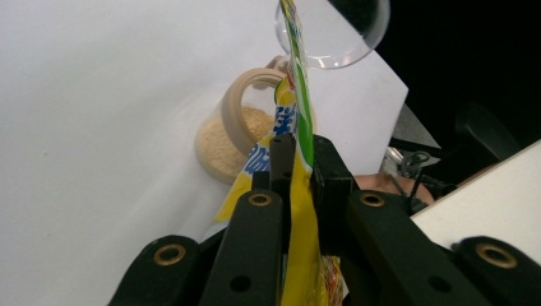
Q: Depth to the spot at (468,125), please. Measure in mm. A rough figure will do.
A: 382
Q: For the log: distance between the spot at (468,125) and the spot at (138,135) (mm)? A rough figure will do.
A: 418
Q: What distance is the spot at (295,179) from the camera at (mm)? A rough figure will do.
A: 85
